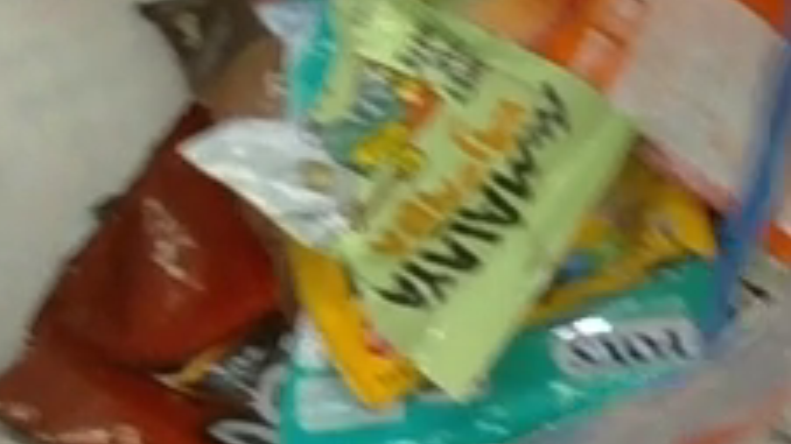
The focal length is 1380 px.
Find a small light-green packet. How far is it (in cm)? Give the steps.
Location: (477, 208)
Endpoints: (354, 278), (500, 40)
Size in pixels = sqrt((500 - 354)**2 + (278 - 40)**2) = 279 px
Real size ~ 7.4 cm
Distance from the camera = focal length * real size / size in pixels = 1380 * 7.4 / 279 = 36.6 cm
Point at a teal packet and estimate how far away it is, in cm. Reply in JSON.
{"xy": [631, 340], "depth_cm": 40.2}
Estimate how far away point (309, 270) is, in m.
0.381
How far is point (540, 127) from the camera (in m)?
0.365
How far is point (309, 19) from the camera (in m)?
0.438
